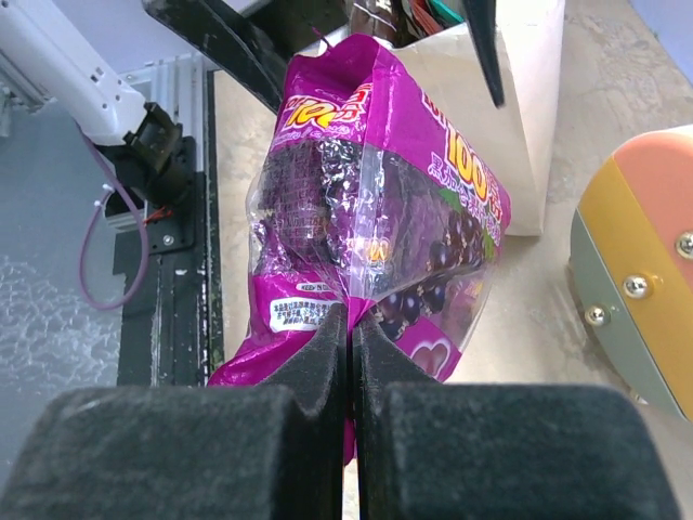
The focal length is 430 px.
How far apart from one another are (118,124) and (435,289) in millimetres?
450

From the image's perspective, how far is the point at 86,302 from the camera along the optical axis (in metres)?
0.557

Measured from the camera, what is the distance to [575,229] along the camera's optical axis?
450 mm

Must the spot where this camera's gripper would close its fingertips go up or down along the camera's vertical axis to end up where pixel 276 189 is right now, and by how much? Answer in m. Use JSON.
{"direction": "up", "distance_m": 0.043}

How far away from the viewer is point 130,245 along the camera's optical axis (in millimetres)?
585

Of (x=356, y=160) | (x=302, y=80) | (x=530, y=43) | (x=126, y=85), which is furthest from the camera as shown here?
(x=126, y=85)

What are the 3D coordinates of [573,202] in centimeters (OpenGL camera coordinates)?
(28.5, 8.3, -54.8)

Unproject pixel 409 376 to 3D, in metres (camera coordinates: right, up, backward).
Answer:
(0.011, -0.022, -0.084)

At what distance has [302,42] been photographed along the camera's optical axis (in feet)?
0.772

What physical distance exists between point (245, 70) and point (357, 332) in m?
0.153

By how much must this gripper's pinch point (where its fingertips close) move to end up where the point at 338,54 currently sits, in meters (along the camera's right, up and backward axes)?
(-0.005, 0.095, -0.009)

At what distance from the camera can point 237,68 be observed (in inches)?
7.98

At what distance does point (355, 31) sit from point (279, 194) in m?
0.328

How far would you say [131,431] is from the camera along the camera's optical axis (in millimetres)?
32

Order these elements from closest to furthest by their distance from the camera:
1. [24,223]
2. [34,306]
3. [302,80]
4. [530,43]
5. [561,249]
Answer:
[302,80] → [530,43] → [561,249] → [34,306] → [24,223]

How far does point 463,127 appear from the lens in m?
0.382

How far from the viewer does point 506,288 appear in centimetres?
50.8

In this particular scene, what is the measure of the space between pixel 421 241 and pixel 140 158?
462 millimetres

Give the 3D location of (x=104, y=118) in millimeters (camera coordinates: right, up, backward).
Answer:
(-266, 157, -449)

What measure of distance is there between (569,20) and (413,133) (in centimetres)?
73.6

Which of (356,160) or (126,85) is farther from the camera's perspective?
(126,85)

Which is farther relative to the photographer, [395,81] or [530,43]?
[530,43]

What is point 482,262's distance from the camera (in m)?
0.184

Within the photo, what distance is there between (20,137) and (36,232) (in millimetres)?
220

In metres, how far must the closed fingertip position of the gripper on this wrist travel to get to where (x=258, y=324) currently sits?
0.037

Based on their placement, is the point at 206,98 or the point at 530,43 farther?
the point at 206,98

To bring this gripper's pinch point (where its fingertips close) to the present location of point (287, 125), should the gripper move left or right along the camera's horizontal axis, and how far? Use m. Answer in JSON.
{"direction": "left", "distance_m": 0.023}
